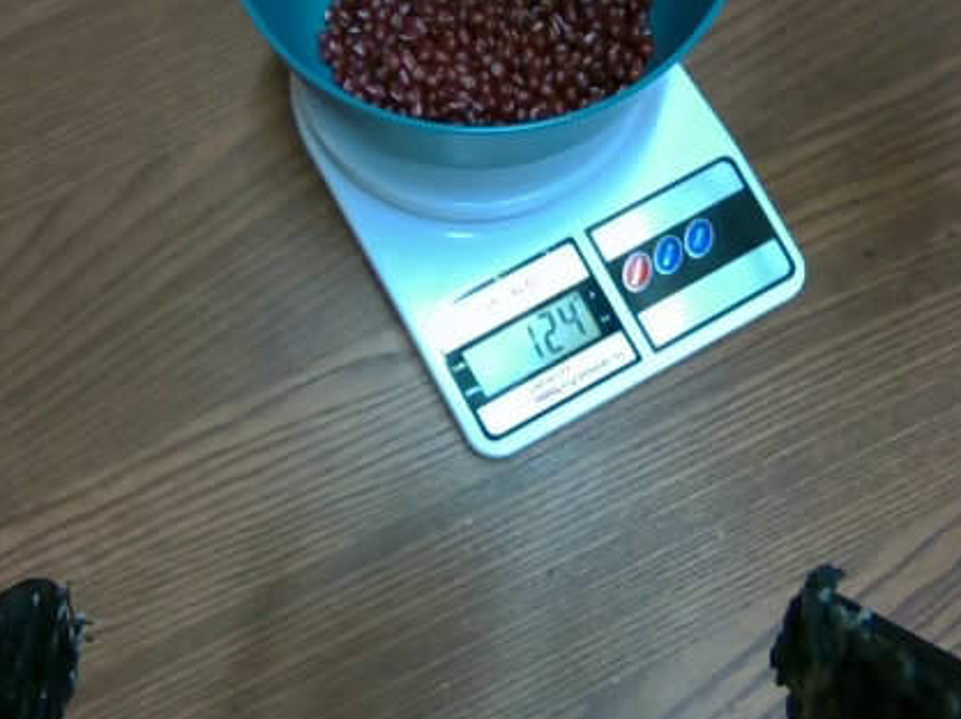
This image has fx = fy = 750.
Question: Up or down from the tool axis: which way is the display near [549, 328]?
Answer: down

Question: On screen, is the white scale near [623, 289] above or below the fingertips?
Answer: above

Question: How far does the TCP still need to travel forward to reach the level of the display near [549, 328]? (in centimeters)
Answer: 19.7 centimeters

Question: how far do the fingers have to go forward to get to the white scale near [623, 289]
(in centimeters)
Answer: 20.6 centimeters

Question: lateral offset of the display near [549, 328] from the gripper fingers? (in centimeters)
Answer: right by 4.3 centimeters

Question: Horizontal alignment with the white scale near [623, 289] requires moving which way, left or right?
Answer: right

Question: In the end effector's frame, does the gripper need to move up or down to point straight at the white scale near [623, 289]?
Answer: down

